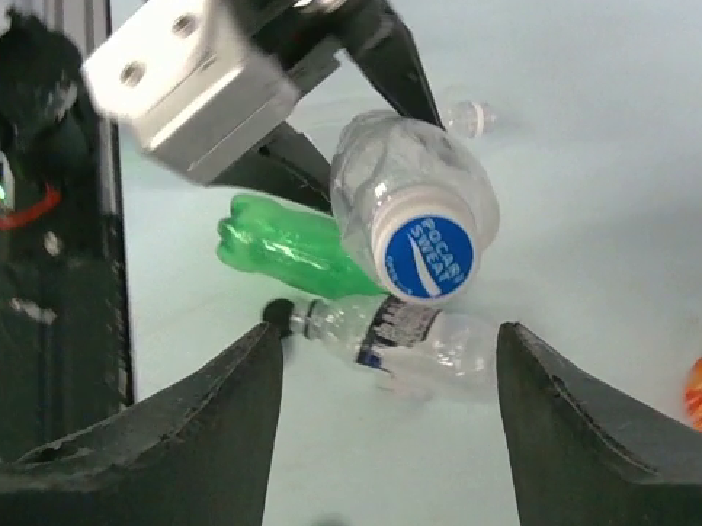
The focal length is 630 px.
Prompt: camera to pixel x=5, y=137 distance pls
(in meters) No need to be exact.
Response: Looks like 0.47 meters.

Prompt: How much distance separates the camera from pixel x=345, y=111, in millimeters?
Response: The camera is 606 millimeters from pixel x=345, y=111.

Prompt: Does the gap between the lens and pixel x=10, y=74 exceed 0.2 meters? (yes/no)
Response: yes

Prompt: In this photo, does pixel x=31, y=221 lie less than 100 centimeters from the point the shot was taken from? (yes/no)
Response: yes

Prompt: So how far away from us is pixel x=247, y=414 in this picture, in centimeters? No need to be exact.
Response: 12 centimeters from the camera.

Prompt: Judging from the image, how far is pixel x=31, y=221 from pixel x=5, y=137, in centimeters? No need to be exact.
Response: My estimate is 9 centimeters.

